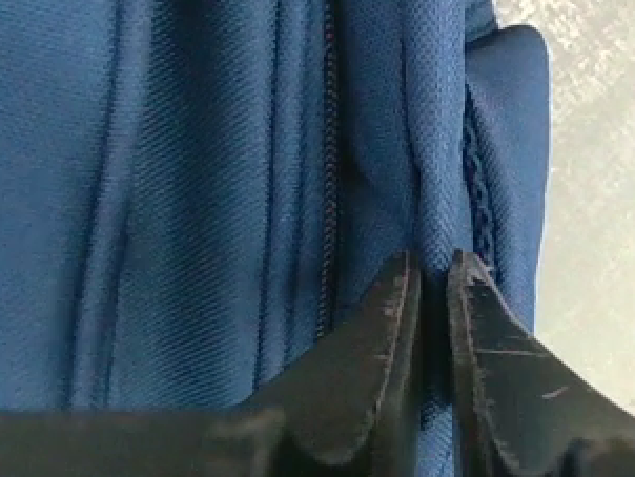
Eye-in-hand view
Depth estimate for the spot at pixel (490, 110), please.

15.4 centimetres.

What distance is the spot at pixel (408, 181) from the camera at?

14.7 centimetres.

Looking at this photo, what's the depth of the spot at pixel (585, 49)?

22.9 centimetres.

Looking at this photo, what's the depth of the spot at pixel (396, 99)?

15.0 centimetres.

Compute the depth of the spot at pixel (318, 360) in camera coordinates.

9.7 centimetres.

